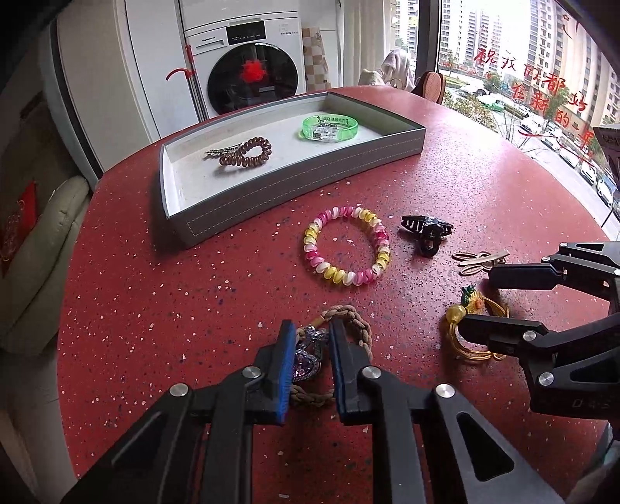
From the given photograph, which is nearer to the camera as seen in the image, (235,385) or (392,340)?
(235,385)

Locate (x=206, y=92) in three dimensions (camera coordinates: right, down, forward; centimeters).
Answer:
(-53.1, -86.3, 88.1)

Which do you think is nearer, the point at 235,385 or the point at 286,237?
the point at 235,385

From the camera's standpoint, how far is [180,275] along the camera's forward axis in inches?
6.63

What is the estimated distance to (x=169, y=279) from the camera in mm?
167

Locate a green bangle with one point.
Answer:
(329, 126)

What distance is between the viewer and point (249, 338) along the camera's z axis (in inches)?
5.39

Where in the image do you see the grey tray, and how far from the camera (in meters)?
[295,190], 0.203 meters

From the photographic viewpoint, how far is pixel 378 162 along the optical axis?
0.756 feet

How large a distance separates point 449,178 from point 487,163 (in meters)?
0.11

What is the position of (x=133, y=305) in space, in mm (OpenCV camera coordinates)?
(-147, 33, 154)

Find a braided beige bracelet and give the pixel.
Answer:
(357, 326)

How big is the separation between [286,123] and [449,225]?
28.9cm

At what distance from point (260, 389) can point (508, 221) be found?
0.26 meters

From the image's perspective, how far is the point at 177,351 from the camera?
0.13 metres

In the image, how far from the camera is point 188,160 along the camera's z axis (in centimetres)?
28.4

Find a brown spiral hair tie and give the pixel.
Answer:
(248, 151)

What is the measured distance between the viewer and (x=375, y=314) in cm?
14.1

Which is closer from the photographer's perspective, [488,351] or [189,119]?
[488,351]

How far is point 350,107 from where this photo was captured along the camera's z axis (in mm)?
320

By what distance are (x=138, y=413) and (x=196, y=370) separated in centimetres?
6.0
